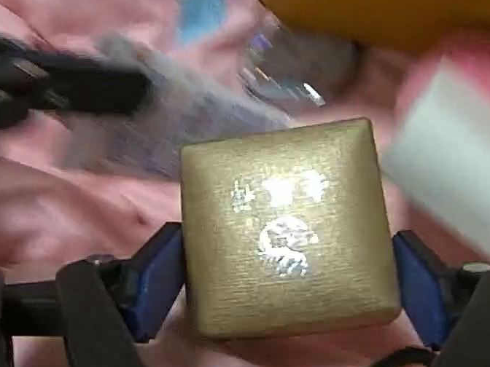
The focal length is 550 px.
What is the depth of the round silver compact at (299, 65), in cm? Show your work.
Real size ≈ 5.0 cm
Endpoints: (288, 112), (308, 33)
Apparent size = √((308 − 288)² + (112 − 33)²) = 81 px
Distance from the camera = focal length × real size / apparent size = 550 × 5.0 / 81 = 34.0 cm
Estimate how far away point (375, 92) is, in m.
0.300
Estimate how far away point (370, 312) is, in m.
0.125
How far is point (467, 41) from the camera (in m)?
0.233
